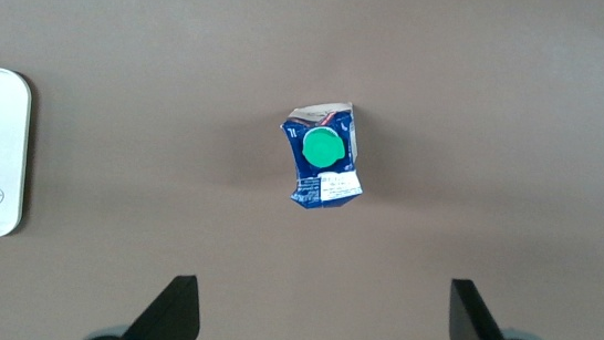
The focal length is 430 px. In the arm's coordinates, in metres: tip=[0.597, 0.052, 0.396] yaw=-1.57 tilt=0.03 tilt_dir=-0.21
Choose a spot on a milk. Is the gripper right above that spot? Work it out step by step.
Milk: pixel (322, 155)
Where the gripper would land: (340, 184)
Gap right in the picture ≈ -0.014 m
Gap up in the picture ≈ 0.025 m
Picture right, in the arm's axes = (cos(yaw), sin(yaw)) = (cos(-1.57), sin(-1.57)) = (0.001, -1.000)
Picture up, in the arm's axes = (-sin(yaw), cos(yaw)) = (1.000, 0.001)
Move = gap right × picture right + gap up × picture up = -0.014 × (0.001, -1.000) + 0.025 × (1.000, 0.001) = (0.025, 0.014) m
Goal = tip + move = (0.597, 0.052) + (0.025, 0.014) = (0.622, 0.066) m
Distance to move = √(0.025² + 0.014²) = 0.029 m
Lined up (within 0.02 m)? 0.029 ≥ 0.02, so no
